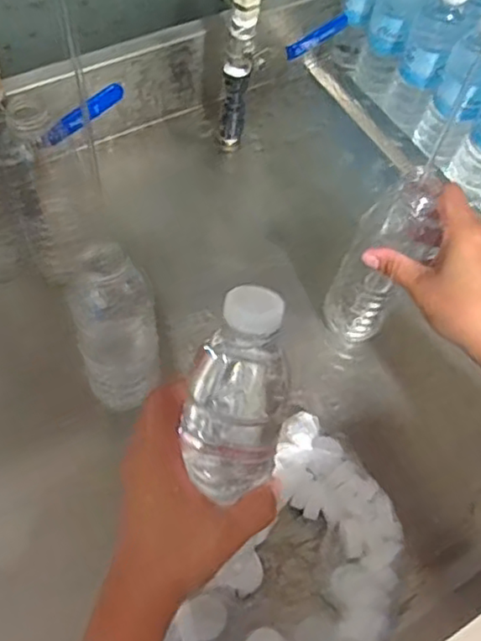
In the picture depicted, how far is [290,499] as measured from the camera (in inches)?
20.68

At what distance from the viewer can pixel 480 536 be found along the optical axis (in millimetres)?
566

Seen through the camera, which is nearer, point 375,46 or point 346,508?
point 346,508

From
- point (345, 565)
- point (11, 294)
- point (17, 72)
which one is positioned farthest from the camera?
point (17, 72)

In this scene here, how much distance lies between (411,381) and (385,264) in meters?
0.185

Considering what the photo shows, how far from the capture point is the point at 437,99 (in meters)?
0.699

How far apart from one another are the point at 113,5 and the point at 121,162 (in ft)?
0.570

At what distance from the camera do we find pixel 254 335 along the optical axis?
1.048 feet

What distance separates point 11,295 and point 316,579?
372 millimetres

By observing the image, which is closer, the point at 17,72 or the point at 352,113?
the point at 17,72

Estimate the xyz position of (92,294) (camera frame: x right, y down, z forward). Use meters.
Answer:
(-0.099, -0.018, 0.413)

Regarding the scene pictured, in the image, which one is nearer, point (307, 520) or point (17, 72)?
point (307, 520)

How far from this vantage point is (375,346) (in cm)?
61.2

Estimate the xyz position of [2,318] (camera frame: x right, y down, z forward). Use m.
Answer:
(-0.224, -0.002, 0.578)

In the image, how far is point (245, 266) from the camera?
64.1cm

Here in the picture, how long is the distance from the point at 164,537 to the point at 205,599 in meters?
0.153

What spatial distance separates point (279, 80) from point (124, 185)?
25.5 cm

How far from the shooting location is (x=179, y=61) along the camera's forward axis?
2.249 ft

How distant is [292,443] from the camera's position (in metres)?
0.526

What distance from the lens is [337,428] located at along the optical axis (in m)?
0.574

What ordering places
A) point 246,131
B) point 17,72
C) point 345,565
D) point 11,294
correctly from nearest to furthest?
1. point 345,565
2. point 11,294
3. point 17,72
4. point 246,131

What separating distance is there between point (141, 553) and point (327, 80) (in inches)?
25.52

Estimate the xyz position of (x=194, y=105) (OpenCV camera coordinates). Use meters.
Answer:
(-0.056, -0.260, 0.746)
